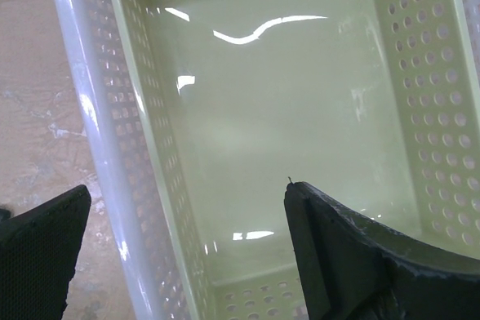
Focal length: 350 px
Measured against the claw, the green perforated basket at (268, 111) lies right.
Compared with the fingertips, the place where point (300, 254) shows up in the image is lower.
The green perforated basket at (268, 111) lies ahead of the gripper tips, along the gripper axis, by 0.14 m.
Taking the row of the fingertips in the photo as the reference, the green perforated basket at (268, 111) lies above it.
